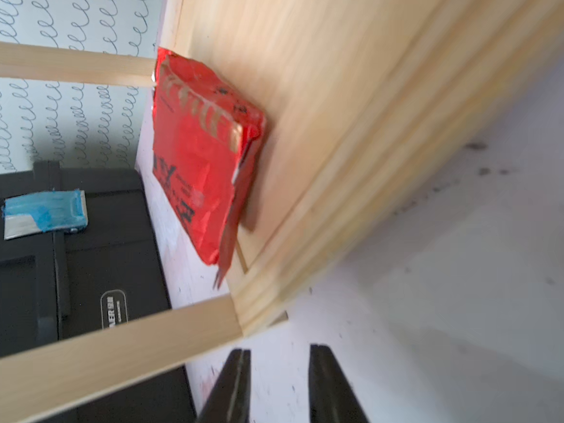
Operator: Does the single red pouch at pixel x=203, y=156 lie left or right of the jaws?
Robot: Left.
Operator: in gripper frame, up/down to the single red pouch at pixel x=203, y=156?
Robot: 4 centimetres up.
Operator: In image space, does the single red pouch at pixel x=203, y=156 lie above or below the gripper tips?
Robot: Above.
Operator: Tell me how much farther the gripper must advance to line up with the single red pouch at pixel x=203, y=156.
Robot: About 4 centimetres.
